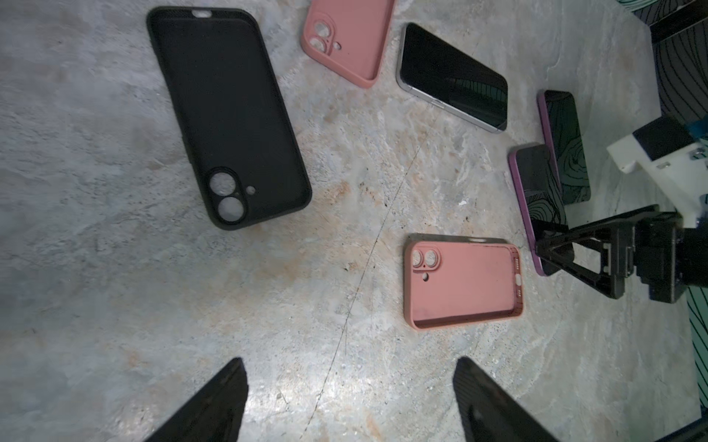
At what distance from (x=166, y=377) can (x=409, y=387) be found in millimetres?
184

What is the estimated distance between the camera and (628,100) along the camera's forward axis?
0.44 meters

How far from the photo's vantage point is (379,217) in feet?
0.74

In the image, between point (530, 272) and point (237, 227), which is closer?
point (237, 227)

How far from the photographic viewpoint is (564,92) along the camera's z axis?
346 mm

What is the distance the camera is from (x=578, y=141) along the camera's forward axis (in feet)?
1.14

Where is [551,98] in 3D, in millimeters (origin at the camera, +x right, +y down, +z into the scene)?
(273, -163, 334)

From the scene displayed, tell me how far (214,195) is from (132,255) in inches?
2.30

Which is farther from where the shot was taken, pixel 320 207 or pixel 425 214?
pixel 425 214

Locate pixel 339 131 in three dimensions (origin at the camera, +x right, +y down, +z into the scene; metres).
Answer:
(-0.008, -0.079, 0.219)

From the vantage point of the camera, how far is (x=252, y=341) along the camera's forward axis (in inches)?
6.88

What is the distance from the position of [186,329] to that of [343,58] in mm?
238

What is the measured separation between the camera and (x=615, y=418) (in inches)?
12.86

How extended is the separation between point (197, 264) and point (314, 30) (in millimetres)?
205

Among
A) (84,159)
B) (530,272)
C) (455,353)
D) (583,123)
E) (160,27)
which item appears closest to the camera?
(84,159)

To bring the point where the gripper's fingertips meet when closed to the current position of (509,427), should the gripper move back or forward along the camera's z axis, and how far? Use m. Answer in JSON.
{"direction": "back", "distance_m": 0.032}

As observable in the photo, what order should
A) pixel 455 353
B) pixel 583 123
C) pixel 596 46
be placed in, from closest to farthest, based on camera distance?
pixel 455 353
pixel 583 123
pixel 596 46

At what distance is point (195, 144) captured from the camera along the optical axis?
17.2 cm

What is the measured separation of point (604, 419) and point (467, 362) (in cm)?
41.3

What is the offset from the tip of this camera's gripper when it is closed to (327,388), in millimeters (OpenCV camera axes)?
(-16, 65, 96)

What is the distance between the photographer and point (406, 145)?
9.65 inches

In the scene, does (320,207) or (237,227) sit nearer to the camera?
(237,227)

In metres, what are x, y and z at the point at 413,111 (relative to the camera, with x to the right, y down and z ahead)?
(0.066, -0.111, 0.253)

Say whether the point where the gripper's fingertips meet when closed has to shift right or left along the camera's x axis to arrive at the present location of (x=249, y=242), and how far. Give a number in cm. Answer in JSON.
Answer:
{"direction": "left", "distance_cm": 7.2}

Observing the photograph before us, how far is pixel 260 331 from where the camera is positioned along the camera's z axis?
6.98 inches

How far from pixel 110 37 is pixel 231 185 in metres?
0.12

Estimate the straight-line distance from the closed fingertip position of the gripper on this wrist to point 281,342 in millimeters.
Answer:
104
